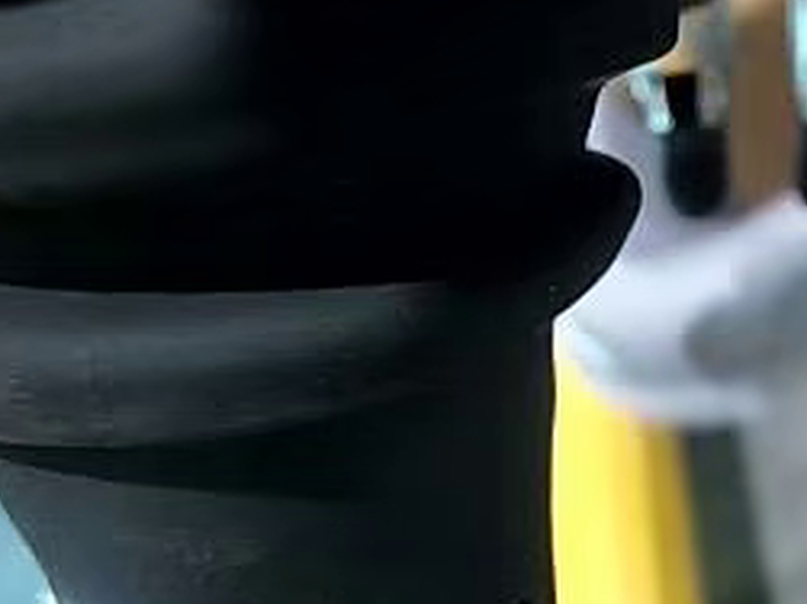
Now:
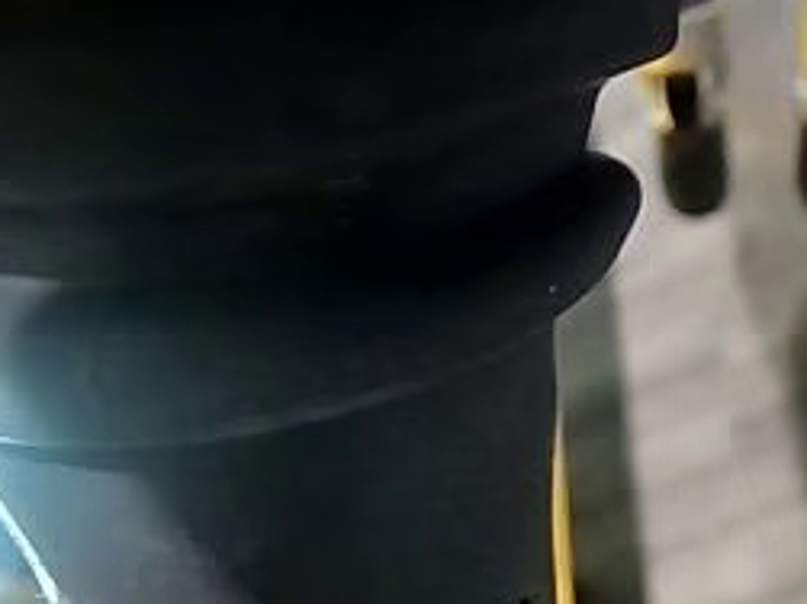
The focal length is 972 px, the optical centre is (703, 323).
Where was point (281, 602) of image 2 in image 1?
on the gripper
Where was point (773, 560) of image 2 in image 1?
out of view
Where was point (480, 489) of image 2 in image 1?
on the gripper
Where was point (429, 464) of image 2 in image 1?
on the gripper
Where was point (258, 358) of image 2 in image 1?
on the gripper
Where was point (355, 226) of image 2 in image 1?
on the gripper
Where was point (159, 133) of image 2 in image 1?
on the gripper
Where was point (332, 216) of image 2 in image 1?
on the gripper
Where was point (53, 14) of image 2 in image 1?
on the gripper
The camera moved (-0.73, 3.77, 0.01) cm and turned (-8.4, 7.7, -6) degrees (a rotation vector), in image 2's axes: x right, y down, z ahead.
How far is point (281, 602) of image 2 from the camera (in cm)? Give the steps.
Match in image 1: it moves with the camera, so can't triangulate
Depth ~ 6.1 cm
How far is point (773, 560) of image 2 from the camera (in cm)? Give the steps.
Match in image 1: out of view, so can't triangulate
Depth ~ 64.6 cm
